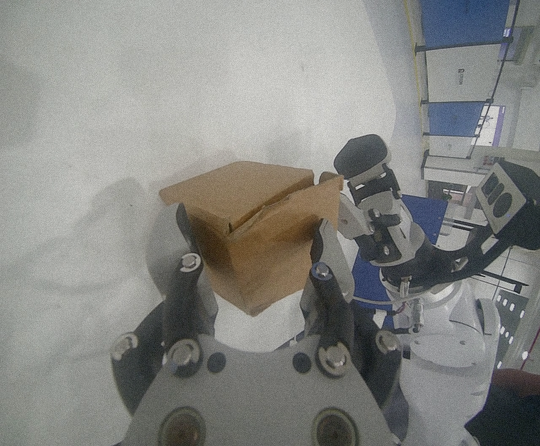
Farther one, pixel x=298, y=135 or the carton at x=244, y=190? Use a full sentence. Of pixel x=298, y=135 and the carton at x=244, y=190, the more distant from the viewpoint is pixel x=298, y=135.
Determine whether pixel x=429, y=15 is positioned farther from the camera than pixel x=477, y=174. nope
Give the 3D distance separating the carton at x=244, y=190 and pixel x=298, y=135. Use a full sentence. distance from the carton at x=244, y=190 to pixel x=298, y=135 is roughly 16.2 centimeters
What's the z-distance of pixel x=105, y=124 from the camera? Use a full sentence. Pixel x=105, y=124 sits 11.5 centimeters from the camera.
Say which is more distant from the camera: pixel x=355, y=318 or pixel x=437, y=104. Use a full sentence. Between pixel x=355, y=318 and pixel x=437, y=104, the greater distance from the camera belongs to pixel x=437, y=104.
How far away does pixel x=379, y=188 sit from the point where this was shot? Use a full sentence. Pixel x=379, y=188 is at a depth of 22.0 centimeters.
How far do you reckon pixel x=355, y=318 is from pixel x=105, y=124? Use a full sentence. The vector from pixel x=355, y=318 to pixel x=105, y=124 has a length of 16.8 centimeters.
